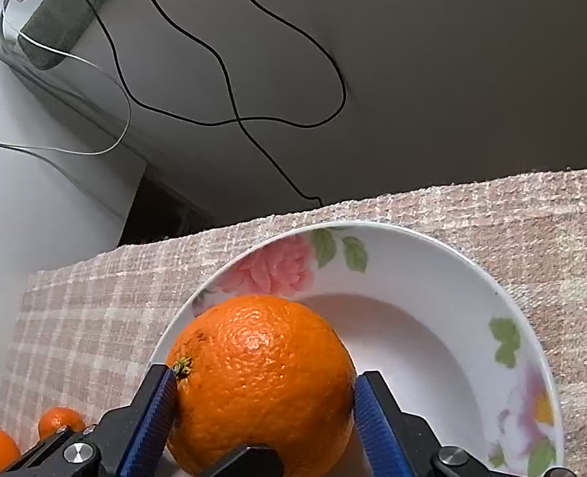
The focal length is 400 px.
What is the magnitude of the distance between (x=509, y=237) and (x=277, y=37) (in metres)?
0.36

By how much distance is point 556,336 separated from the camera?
0.12 meters

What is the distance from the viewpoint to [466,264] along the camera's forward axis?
0.387 ft

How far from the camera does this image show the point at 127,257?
305mm

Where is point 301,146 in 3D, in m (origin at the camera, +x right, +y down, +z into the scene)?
(0.014, -0.137, 0.583)

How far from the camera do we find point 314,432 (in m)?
0.11

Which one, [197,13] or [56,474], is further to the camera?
[197,13]

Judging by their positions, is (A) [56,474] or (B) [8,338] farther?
(B) [8,338]

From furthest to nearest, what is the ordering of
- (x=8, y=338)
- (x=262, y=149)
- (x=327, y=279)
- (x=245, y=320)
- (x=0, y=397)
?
(x=262, y=149) > (x=8, y=338) > (x=0, y=397) > (x=327, y=279) > (x=245, y=320)

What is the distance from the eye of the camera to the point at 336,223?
0.15m

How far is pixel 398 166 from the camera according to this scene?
58.8 cm

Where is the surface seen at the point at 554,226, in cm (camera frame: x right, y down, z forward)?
(10.7, -0.7, 13.8)

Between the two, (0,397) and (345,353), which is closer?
(345,353)

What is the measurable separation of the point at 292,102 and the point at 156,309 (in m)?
0.34

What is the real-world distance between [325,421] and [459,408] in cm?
4.5

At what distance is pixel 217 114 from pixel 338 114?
0.534 feet

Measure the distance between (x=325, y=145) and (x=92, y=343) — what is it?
420 millimetres

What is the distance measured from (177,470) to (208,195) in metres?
0.61

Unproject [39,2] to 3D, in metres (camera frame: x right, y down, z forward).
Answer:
(-0.357, -0.361, 0.421)

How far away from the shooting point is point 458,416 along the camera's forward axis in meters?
0.11

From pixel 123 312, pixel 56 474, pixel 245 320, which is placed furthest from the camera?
pixel 123 312

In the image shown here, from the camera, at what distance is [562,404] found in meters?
0.11

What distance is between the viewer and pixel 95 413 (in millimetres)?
243
